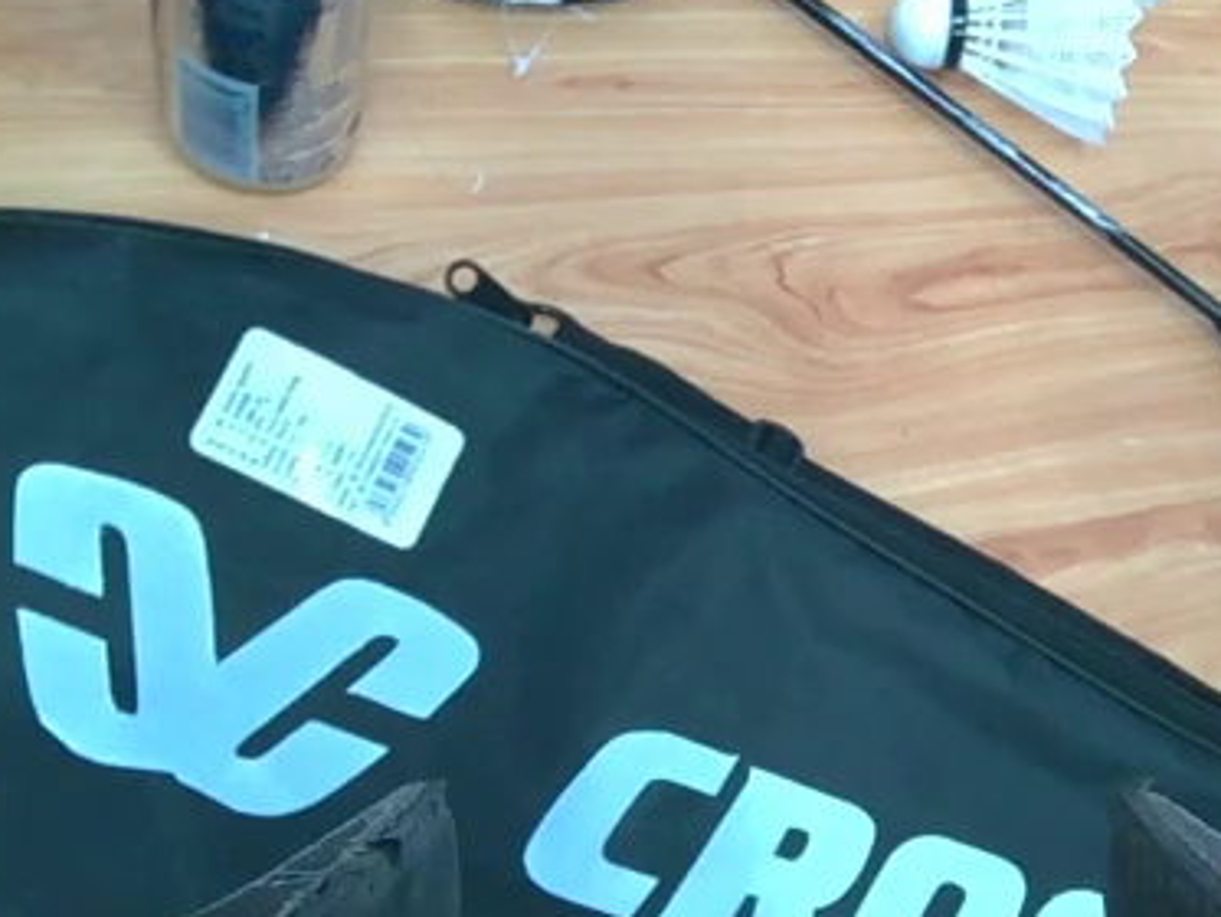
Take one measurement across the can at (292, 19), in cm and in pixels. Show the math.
Actual size ≈ 5.0 cm
Edge pixels: (152, 19), (368, 19)
Size in pixels = 368 - 152 = 216 px
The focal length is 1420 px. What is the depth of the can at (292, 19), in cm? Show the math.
Depth = focal length · actual size / size in pixels = 1420 · 5.0 / 216 = 32.9 cm
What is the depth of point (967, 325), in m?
0.46
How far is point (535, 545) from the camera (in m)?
0.37
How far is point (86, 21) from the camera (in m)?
0.39
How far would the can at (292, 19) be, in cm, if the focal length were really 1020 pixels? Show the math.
Depth = focal length · actual size / size in pixels = 1020 · 5.0 / 216 = 23.6 cm
